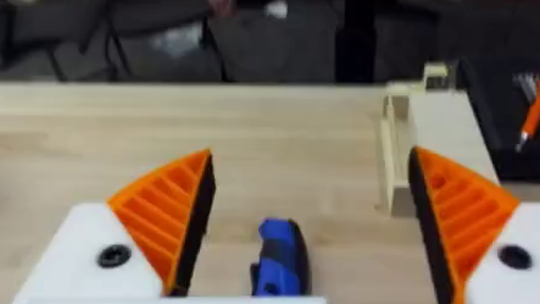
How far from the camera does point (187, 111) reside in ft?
2.257

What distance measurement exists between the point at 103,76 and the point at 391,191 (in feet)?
7.391

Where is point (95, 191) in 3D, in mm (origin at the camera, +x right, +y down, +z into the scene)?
(-215, 48, 573)

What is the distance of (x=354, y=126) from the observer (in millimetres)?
631

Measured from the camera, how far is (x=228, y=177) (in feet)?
1.871

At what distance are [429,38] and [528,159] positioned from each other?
7.630 ft

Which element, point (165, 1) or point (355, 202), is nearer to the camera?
point (355, 202)

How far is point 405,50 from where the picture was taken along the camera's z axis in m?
2.508

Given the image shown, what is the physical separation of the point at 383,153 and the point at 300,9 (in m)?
2.789

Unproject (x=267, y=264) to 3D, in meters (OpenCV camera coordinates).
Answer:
(-0.002, 0.106, 0.427)

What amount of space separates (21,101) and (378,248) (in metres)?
0.608

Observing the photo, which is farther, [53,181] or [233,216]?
[53,181]

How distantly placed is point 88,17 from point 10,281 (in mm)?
1676

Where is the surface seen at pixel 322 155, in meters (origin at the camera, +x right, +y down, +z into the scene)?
(0.070, 0.005, 0.589)

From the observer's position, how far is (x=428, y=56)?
2.434 m

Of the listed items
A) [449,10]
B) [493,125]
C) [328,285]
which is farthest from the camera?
[449,10]

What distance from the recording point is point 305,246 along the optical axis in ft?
1.497

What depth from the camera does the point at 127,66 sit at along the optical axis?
8.054ft

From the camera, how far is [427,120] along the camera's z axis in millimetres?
546

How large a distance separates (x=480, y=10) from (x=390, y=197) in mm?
2851

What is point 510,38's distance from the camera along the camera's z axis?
8.320 ft

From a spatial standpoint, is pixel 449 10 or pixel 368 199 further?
pixel 449 10

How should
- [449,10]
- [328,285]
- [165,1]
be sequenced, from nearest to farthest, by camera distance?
[328,285]
[165,1]
[449,10]
